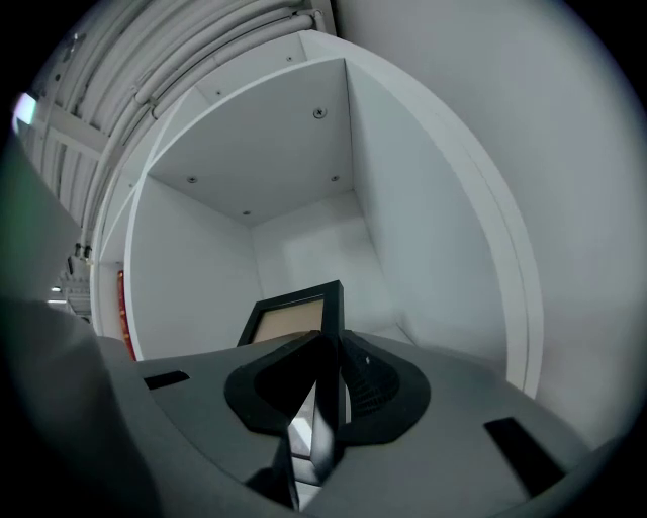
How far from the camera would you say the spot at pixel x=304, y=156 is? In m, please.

Depth: 0.187 m.

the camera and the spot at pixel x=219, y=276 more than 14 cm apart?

yes

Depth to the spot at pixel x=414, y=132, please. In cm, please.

Somewhere near 6.2 cm.

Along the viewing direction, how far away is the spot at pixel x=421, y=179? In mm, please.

Looks like 77 mm.

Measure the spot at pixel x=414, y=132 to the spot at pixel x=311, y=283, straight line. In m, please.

Approximately 0.274 m.

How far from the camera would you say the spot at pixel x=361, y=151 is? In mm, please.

Roughly 160 mm from the viewpoint.

